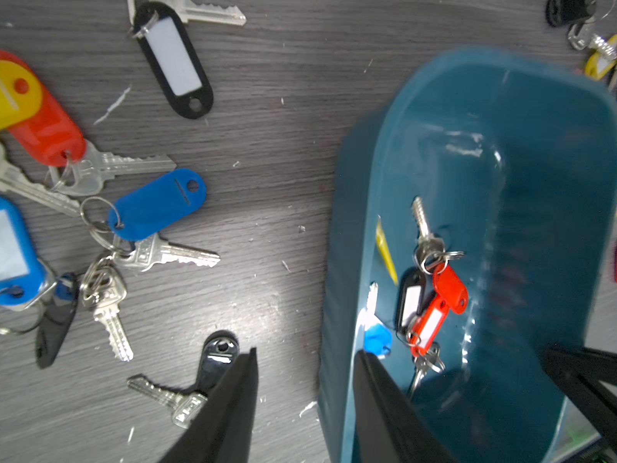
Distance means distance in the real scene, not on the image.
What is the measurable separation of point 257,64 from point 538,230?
207 millimetres

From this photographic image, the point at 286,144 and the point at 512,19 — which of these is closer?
the point at 286,144

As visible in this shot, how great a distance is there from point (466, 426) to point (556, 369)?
0.080 metres

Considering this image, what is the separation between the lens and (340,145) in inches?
6.23

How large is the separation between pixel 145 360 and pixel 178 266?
0.183 feet

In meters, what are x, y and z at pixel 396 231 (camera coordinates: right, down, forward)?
(0.061, 0.000, 0.183)

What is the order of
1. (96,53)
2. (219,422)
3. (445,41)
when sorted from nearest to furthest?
1. (219,422)
2. (96,53)
3. (445,41)

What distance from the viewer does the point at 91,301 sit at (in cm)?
12.9

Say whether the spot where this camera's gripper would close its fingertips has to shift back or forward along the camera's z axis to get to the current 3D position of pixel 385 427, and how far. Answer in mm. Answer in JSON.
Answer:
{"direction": "back", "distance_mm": 31}

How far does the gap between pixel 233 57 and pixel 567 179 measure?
210 millimetres

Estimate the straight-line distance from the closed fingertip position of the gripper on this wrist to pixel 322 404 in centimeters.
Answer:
9.8

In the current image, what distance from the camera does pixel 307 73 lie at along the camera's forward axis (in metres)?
0.147

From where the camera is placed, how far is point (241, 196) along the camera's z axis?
0.484ft

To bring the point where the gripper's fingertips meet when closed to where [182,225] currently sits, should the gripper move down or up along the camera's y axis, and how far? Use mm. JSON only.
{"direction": "up", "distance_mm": 51}

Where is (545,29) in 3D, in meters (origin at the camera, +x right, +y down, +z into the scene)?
(0.179, -0.144, 0.199)

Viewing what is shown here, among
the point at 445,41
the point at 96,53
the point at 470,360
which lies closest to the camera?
the point at 96,53

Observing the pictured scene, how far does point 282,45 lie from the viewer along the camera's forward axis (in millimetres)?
139

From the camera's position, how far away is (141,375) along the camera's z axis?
149 mm

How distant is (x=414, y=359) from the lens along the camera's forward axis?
0.677 ft

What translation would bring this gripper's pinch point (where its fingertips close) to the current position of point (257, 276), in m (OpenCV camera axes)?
(-0.028, -0.022, 0.064)

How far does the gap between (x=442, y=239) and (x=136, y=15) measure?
0.715ft

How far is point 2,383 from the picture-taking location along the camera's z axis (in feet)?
0.414

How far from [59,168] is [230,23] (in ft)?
0.349

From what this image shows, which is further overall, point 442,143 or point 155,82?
point 442,143

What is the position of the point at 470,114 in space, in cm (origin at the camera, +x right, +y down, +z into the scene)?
(10.3, -7.1, 16.8)

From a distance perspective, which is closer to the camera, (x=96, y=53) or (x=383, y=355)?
(x=96, y=53)

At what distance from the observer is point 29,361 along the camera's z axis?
0.128m
